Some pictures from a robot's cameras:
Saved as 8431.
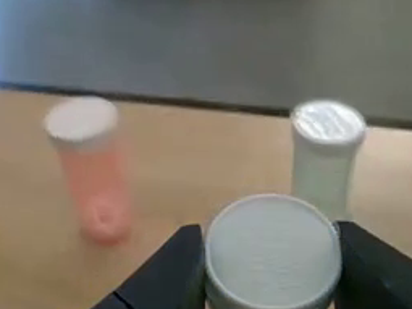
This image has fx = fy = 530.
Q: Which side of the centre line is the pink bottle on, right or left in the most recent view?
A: Left.
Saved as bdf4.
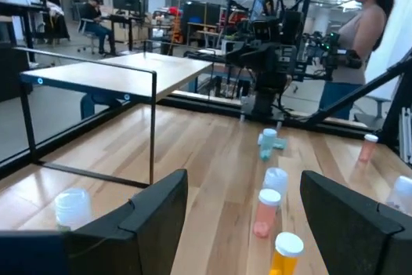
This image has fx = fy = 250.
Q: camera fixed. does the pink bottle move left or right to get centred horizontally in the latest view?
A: Left.
